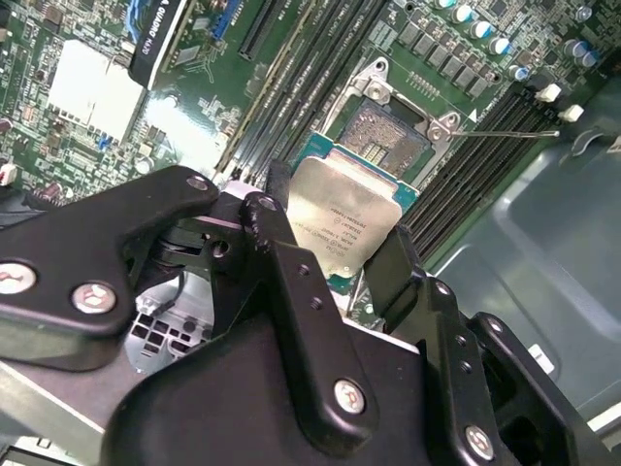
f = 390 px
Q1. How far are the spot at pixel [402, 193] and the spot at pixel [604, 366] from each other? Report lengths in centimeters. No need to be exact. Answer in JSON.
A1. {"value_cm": 11}

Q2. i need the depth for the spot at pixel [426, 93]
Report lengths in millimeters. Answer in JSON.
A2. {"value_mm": 229}

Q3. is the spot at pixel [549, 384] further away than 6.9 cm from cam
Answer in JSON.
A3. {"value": true}

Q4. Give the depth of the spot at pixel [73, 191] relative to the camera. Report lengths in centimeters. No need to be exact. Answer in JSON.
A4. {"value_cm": 26}

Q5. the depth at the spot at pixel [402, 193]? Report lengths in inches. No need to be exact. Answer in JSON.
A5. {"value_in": 6}

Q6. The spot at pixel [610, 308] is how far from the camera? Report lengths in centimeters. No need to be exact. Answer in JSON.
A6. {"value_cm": 17}

